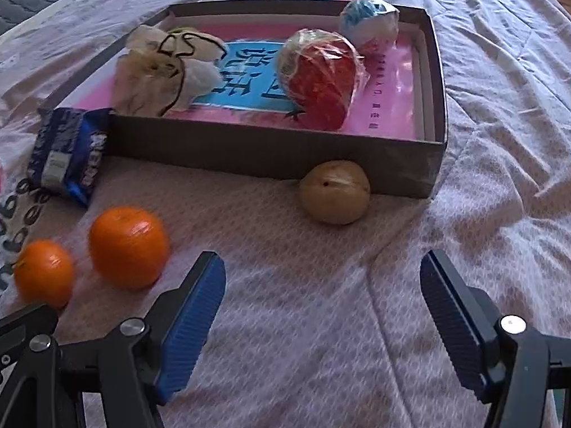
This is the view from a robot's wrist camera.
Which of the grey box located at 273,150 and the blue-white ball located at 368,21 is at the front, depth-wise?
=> I'd say the grey box.
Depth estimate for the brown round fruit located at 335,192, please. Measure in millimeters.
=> Around 160 millimeters.
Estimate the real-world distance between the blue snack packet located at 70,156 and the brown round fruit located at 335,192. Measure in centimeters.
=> 16 centimeters or so.
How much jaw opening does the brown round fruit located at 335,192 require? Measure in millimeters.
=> I'd put it at 36 millimeters.
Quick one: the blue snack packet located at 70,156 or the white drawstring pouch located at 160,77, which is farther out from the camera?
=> The white drawstring pouch sits farther back.
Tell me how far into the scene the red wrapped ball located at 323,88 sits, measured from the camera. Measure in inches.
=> It's 8 inches away.
